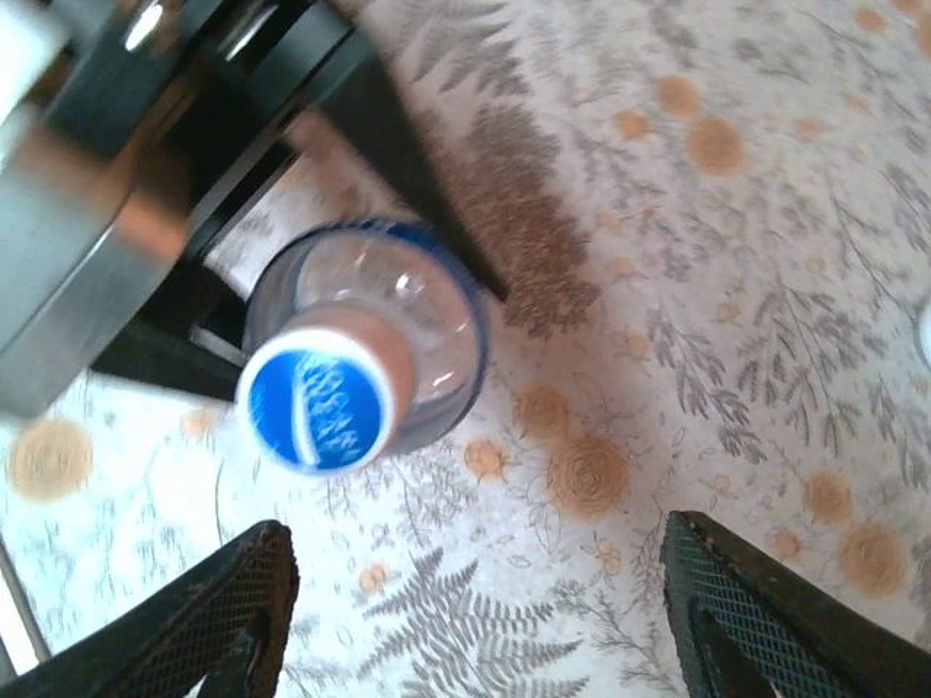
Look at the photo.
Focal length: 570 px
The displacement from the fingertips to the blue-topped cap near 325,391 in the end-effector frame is 2.7cm to the left, 2.2cm up and 1.4cm forward.
